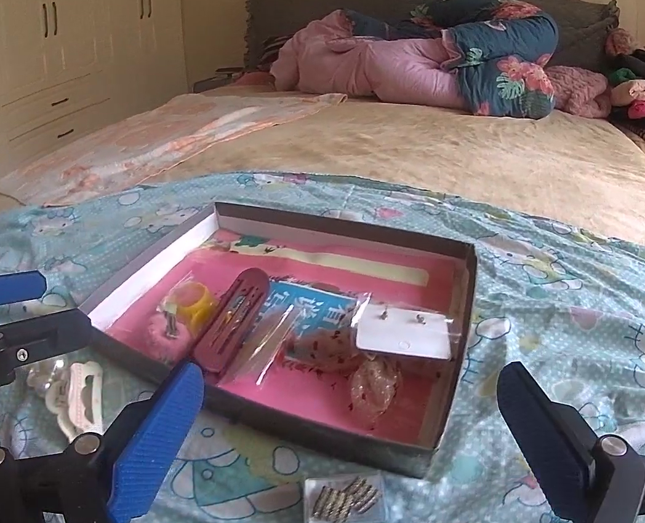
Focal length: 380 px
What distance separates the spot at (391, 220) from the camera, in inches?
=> About 18.1 inches.
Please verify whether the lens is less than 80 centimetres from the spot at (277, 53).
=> No.
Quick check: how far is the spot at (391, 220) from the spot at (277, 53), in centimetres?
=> About 178.3 centimetres.
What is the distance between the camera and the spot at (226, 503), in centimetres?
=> About 18.4 centimetres.
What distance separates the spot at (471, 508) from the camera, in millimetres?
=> About 167 millimetres.
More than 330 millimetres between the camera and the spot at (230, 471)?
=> No.
